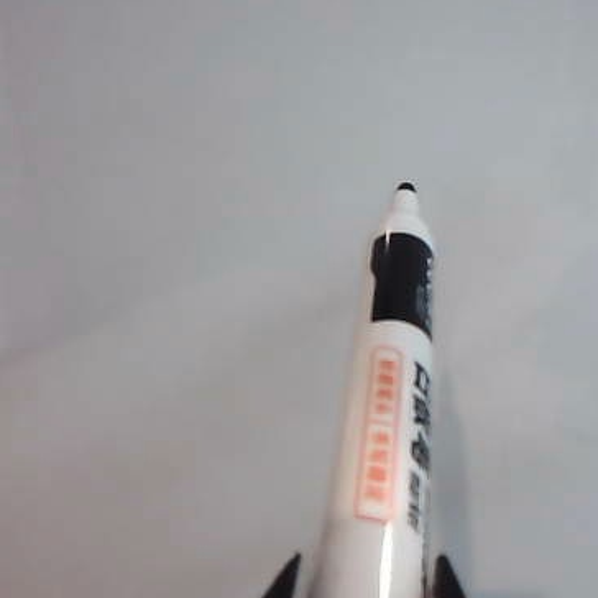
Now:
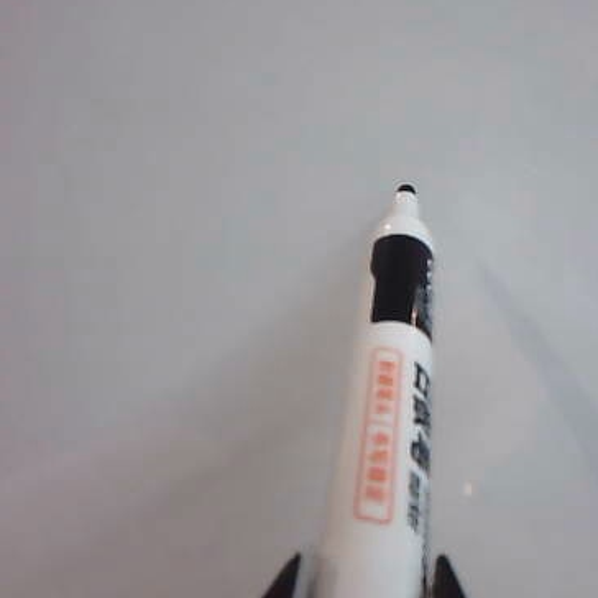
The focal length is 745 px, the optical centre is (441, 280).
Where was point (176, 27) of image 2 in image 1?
[191, 102]
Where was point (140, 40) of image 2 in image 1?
[172, 109]
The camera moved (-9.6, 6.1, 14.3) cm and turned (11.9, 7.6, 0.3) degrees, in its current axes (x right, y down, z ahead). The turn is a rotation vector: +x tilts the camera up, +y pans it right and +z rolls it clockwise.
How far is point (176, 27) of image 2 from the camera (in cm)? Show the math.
In image 1: (191, 102)
Lens distortion: small
Corrected for the turn = (191, 102) rotated by (-11.9, -7.6, -0.3) degrees = (83, 257)
Parallax in y = 257 - 27 = 230 px
Pixels from centre = 257 - 280 = -23 px
Depth = (focal length * move down - pixels from centre * move ahead) / parallax = (745 * 6.1 - (-23) * 14.3) / 230 = (4544.5 - (-328.9)) / 230 = 4873.4 / 230 = 21.2 cm
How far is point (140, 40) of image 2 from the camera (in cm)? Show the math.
In image 1: (172, 109)
Lens distortion: small
Corrected for the turn = (172, 109) rotated by (-11.9, -7.6, -0.3) degrees = (62, 263)
Parallax in y = 263 - 40 = 223 px
Pixels from centre = 263 - 280 = -17 px
Depth = (focal length * move down - pixels from centre * move ahead) / parallax = (745 * 6.1 - (-17) * 14.3) / 223 = (4544.5 - (-243.1)) / 223 = 4787.6 / 223 = 21.5 cm
